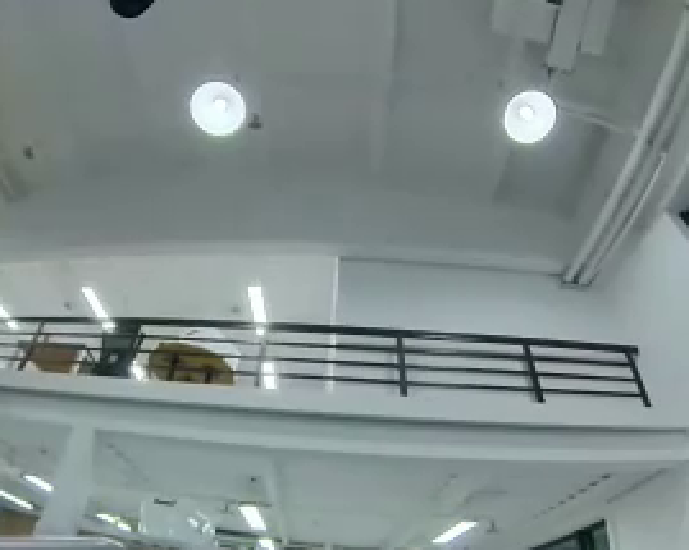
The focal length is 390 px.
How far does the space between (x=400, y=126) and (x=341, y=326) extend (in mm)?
2505

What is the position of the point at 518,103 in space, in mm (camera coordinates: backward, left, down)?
(-3498, -1586, -1578)

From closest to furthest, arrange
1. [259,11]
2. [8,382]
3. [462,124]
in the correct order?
1. [8,382]
2. [259,11]
3. [462,124]

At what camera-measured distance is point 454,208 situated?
509.6 cm

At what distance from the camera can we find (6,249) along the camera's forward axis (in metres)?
4.292

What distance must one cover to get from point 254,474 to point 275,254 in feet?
8.288

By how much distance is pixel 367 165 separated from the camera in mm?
4961

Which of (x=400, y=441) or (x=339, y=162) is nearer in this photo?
(x=400, y=441)

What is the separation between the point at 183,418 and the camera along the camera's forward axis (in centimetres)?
272.9

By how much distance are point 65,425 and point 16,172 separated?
426.8 cm

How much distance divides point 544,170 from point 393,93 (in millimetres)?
2058

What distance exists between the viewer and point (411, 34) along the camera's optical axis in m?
3.973

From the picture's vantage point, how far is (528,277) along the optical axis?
4688mm

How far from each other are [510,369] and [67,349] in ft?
14.784

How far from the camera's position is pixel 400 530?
483.0 centimetres

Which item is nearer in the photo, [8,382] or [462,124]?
[8,382]

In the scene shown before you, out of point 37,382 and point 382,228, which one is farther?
point 382,228

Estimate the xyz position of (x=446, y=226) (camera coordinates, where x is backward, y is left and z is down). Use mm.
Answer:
(-4863, -1243, -605)

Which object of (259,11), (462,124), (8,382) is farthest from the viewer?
(462,124)

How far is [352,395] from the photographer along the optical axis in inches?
114.79

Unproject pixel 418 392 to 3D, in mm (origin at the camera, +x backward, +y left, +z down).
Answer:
(-3332, -677, 1011)

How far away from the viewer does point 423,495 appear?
12.488 feet

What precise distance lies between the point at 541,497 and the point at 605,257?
2.842 meters
